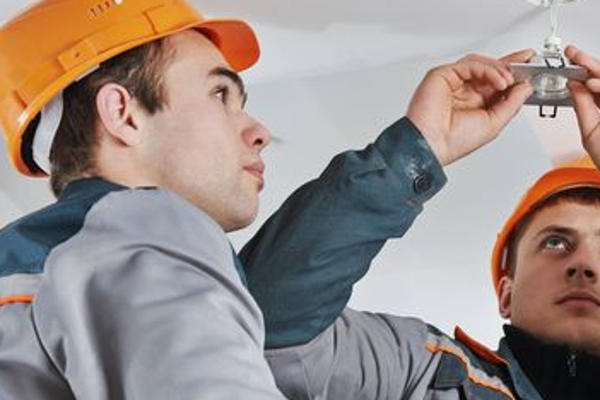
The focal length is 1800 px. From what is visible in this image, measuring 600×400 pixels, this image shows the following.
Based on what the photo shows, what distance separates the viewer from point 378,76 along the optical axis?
4033 mm

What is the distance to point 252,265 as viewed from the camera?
2.62 metres

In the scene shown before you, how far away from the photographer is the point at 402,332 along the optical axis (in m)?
2.71

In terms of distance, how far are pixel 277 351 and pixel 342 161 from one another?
30cm

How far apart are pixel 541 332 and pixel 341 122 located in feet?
4.43

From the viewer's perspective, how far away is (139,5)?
267 cm

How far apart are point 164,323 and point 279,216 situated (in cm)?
78

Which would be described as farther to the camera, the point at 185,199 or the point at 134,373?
the point at 185,199

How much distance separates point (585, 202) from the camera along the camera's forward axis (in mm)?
3169

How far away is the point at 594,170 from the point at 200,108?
1.03 m

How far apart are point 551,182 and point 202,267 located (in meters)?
1.41

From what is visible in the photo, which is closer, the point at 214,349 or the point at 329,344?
the point at 214,349

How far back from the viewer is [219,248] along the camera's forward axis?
80.1 inches

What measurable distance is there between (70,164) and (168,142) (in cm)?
14

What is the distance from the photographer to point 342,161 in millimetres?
2638

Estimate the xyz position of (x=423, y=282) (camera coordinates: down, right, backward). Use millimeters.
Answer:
(221, 328, -4783)

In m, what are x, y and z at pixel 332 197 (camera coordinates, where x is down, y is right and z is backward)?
(0.00, 0.05, -2.59)

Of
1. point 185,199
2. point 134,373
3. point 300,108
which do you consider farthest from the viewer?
point 300,108

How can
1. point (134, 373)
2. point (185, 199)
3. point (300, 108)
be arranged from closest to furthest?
point (134, 373)
point (185, 199)
point (300, 108)

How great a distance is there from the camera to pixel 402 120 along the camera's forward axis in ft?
8.87

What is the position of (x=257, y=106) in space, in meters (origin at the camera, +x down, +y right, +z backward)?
(-0.22, -0.10, -4.18)

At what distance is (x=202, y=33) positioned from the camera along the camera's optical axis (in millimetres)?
2932

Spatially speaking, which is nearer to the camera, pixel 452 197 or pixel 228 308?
pixel 228 308
